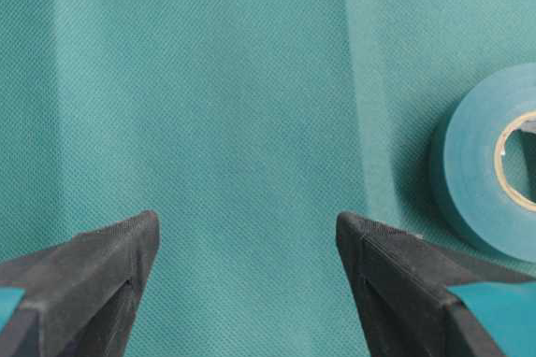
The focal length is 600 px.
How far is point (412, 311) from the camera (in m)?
0.111
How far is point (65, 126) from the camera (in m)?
0.230
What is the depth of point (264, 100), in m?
0.231
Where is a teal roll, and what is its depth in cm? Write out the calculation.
Pixel: (475, 168)
Edges: (483, 79), (483, 250)
Apparent span = 250 - 79 = 171 px
Real span ≈ 6.1 cm
Distance from the camera = focal length × real span / apparent span = 600 × 6.1 / 171 = 21.4 cm
